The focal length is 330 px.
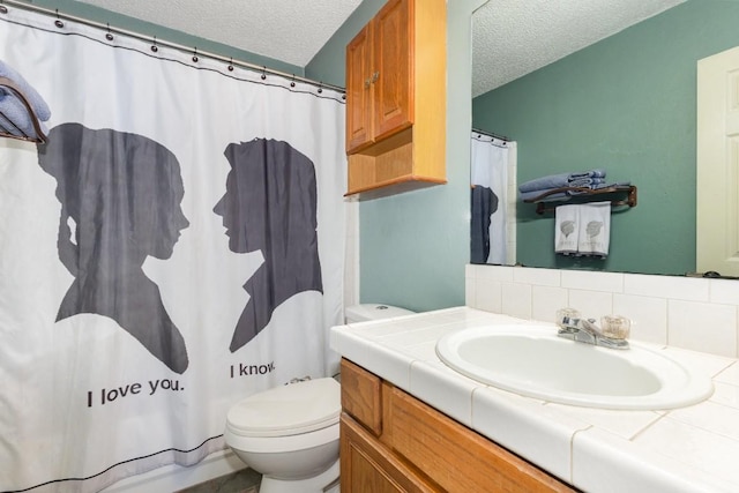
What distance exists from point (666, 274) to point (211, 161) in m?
1.70

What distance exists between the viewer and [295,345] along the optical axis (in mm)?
1712

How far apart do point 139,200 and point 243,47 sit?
1.49m

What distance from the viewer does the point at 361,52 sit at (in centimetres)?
150

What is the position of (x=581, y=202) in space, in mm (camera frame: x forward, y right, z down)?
(925, 599, -124)

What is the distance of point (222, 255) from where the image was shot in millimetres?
1553

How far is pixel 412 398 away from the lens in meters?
0.67

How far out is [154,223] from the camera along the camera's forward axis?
4.66 ft

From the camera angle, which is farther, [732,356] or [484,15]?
[484,15]

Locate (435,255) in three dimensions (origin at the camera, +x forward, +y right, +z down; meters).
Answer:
(1.38, 0.28, 0.04)

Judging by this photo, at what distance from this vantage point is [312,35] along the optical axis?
2100mm

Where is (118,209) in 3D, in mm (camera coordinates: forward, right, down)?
(1356, -1041, -153)

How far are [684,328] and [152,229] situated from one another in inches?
70.6

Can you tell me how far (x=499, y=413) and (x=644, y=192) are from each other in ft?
2.22

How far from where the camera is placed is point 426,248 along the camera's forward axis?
1.43 m

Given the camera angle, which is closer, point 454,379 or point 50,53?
point 454,379

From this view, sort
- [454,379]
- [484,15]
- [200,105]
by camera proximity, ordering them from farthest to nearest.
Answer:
[200,105] > [484,15] > [454,379]

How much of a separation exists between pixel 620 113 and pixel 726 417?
0.70 m

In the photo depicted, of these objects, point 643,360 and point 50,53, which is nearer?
point 643,360

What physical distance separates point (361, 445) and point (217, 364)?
100 cm

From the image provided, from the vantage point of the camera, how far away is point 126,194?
1.37 meters

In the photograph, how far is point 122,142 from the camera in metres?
1.37

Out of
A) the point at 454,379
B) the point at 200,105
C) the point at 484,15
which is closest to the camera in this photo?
the point at 454,379
